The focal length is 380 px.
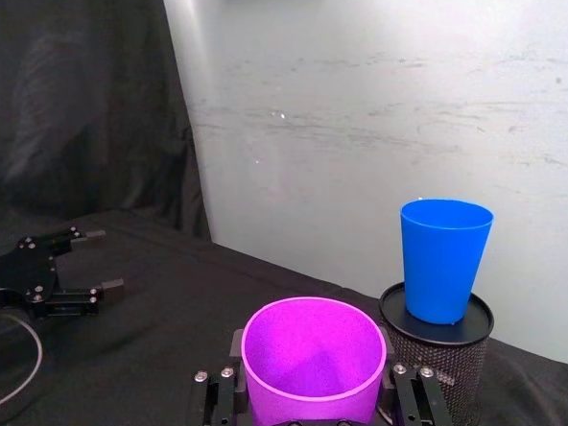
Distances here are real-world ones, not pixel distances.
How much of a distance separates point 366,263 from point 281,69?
463mm

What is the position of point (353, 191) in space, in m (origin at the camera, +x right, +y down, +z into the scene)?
(0.148, -0.046, 0.804)

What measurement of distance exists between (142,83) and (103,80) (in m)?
0.093

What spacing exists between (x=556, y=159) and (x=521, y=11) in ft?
0.732

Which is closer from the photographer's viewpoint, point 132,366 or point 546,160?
point 132,366

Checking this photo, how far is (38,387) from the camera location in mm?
366

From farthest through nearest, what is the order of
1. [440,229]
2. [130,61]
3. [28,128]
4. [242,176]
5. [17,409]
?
[242,176] → [130,61] → [28,128] → [17,409] → [440,229]

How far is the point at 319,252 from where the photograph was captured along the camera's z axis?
3.000ft

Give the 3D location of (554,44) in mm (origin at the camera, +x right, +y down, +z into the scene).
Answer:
(380, -237, 531)

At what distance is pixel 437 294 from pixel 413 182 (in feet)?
1.573

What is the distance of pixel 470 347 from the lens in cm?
26.3

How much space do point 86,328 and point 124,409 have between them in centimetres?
15.2

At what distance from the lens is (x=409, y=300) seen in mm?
294

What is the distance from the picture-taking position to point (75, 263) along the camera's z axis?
61.3 cm

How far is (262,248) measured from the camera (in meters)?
1.036

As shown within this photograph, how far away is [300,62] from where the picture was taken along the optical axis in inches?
30.89

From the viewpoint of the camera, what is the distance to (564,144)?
1.829 ft

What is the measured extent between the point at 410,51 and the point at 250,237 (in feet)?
2.011

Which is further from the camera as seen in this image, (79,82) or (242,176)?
(242,176)

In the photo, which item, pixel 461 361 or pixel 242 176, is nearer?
pixel 461 361

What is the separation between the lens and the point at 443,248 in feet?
0.834

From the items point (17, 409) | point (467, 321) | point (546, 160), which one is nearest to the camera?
point (467, 321)

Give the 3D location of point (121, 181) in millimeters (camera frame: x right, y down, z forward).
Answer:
(-365, -70, 846)
